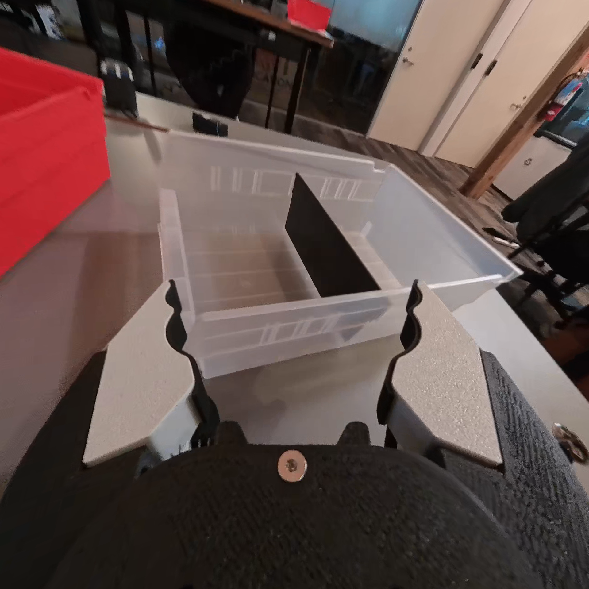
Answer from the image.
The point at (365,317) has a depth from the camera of 18.5cm.
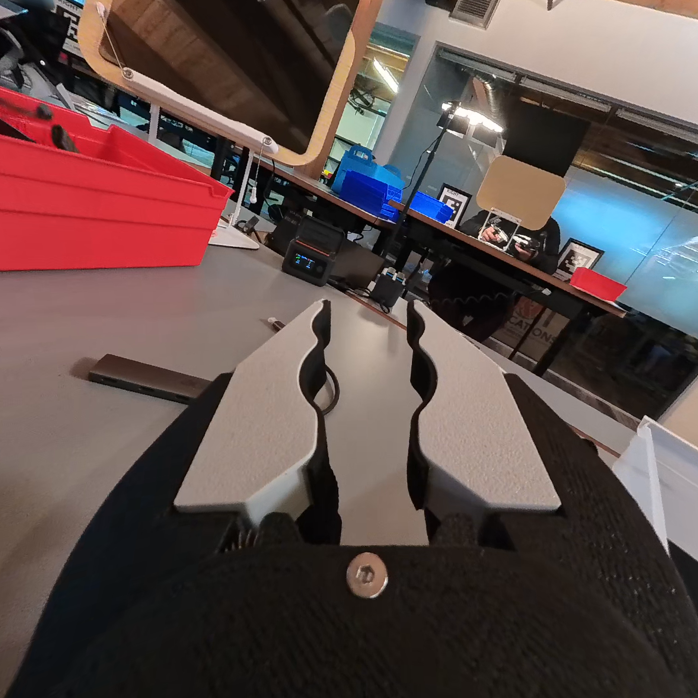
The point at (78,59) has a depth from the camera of 226.2cm.
